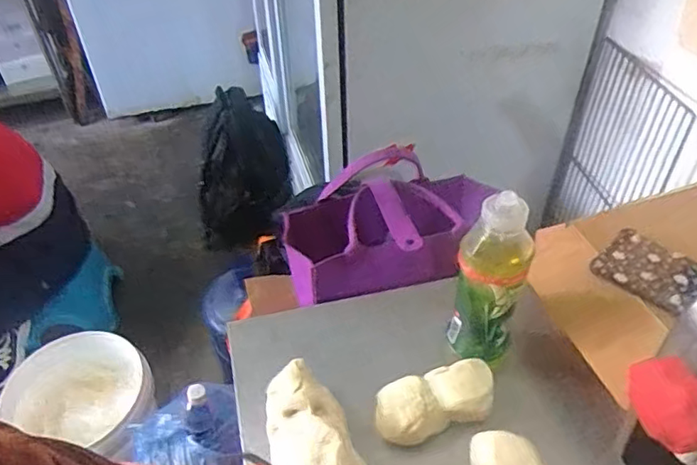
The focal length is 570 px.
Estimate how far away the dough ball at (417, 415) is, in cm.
60.1
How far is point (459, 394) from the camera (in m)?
0.588
